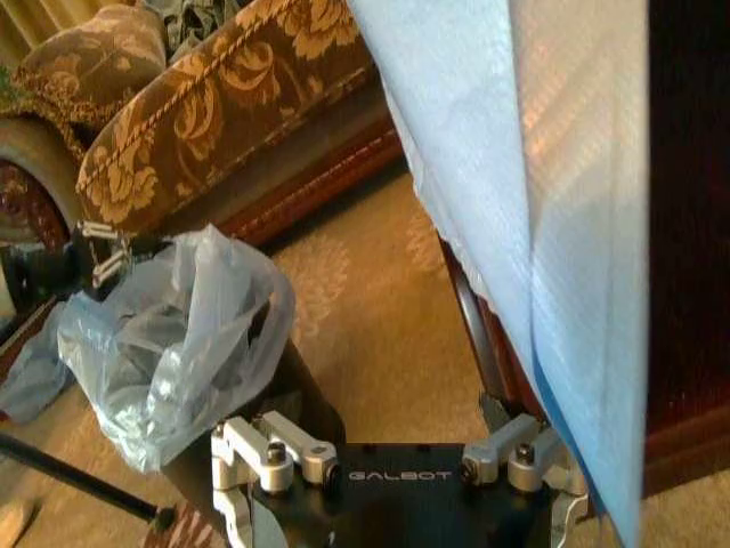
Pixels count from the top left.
- How far away from the viewer does the spot at pixel x=378, y=297 sit? (in m) Leave out the unit.
= 0.809
- Depth-wise, which is further back, the spot at pixel x=67, y=389 or the spot at pixel x=319, y=22?
= spot at pixel x=67, y=389
- Report the depth value at the spot at pixel x=374, y=414. (in m) Leave out the unit.
= 0.619
